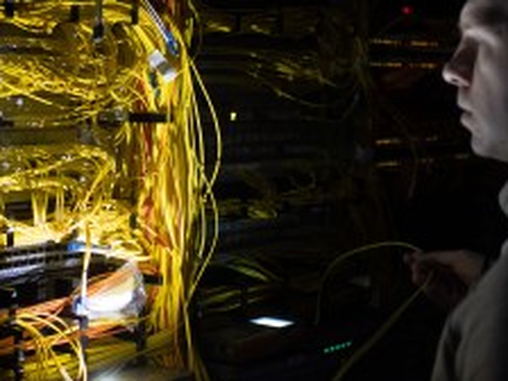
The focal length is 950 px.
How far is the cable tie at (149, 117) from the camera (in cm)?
235.0
